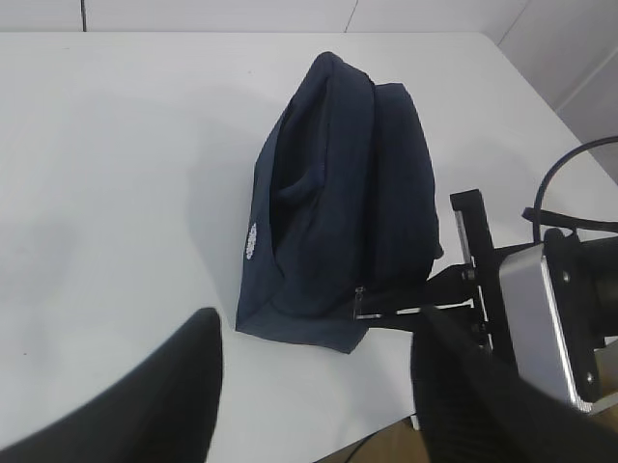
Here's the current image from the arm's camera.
jaw tip to the lunch bag at (x=338, y=213) distance	0.18 meters
